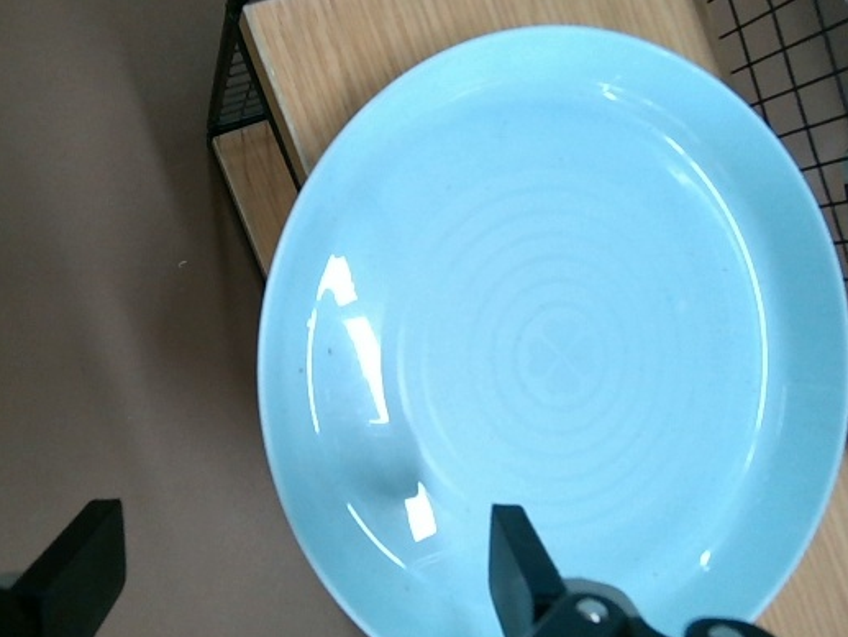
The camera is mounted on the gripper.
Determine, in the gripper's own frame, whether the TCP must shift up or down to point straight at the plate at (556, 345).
up

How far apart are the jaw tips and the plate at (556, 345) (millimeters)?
84 mm

